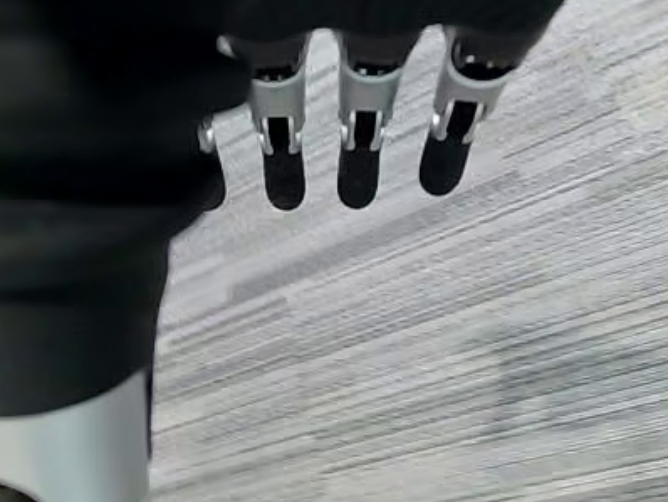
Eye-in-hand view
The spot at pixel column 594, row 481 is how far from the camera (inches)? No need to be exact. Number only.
20
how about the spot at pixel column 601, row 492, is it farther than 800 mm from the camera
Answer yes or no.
no
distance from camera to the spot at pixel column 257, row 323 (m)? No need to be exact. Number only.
0.69
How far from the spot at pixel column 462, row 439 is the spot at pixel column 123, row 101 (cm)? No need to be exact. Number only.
57
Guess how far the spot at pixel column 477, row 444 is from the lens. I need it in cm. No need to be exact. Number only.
55
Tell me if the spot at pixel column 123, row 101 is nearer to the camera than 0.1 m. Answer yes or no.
yes
